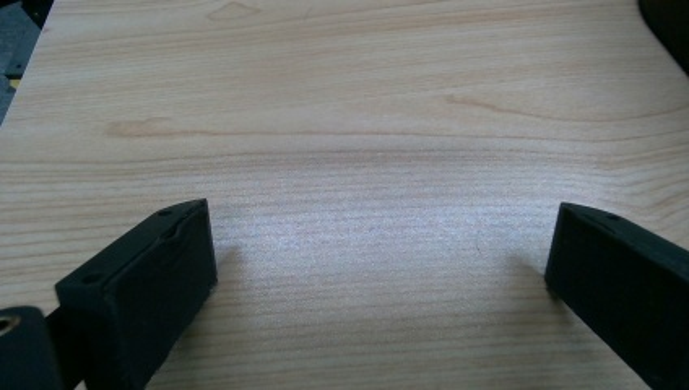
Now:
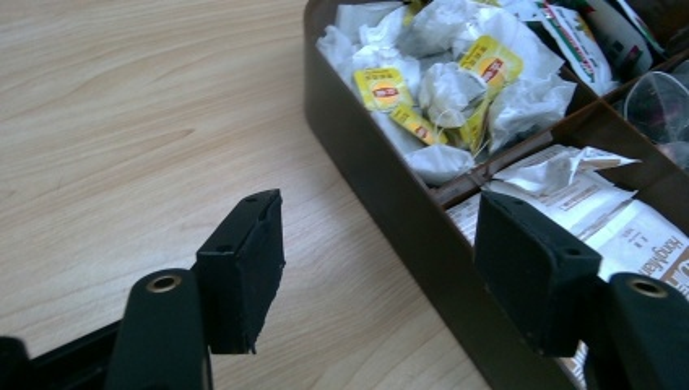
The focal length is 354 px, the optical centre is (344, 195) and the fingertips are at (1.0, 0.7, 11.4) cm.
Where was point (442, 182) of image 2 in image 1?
out of view
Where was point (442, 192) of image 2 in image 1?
out of view
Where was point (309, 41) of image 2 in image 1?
out of view
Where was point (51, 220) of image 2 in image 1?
[292, 47]
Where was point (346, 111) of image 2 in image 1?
out of view
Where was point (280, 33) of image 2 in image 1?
out of view
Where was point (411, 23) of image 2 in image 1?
out of view
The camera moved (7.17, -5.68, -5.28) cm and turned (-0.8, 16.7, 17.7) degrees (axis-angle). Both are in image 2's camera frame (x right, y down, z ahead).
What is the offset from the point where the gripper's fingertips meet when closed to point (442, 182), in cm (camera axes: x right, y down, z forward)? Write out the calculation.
Same point in image 1: out of view, so can't triangulate
Depth by eye ≈ 16.0 cm
Right of the camera = (x - centre x) * depth / focal length = (442 - 344) * 16.0 / 354 = 4.4 cm
Down from the camera = (y - centre y) * depth / focal length = (182 - 195) * 16.0 / 354 = -0.6 cm
From the fingertips = (right, down, depth) - fingertips = (4.4, -0.6, 16.0) - (1.0, 0.7, 11.4) = (3.4, -1.3, 4.6) cm
Would the fingertips close on that exact spot? no
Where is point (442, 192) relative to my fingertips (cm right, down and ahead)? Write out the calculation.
Same point in image 1: out of view, so can't triangulate
Depth by eye ≈ 16.1 cm
Right of the camera = (x - centre x) * depth / focal length = (442 - 344) * 16.1 / 354 = 4.5 cm
Down from the camera = (y - centre y) * depth / focal length = (192 - 195) * 16.1 / 354 = -0.1 cm
From the fingertips = (right, down, depth) - fingertips = (4.5, -0.1, 16.1) - (1.0, 0.7, 11.4) = (3.5, -0.8, 4.7) cm
Would the fingertips close on that exact spot? no
